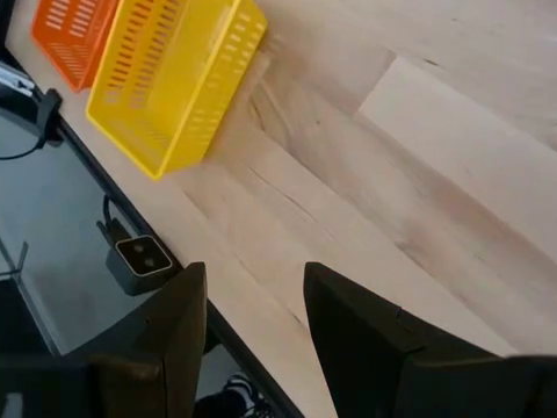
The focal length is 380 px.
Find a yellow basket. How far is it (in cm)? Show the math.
Pixel: (182, 44)
Endpoints: (108, 43), (229, 102)
Apparent span = √((229 − 108)² + (102 − 43)²) = 135 px
Real span ≈ 11.4 cm
Depth = focal length × real span / apparent span = 380 × 11.4 / 135 = 32.1 cm
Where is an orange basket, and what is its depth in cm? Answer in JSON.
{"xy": [71, 27], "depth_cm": 39.8}
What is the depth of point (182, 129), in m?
0.272
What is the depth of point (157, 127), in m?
0.357
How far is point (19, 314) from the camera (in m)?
2.102
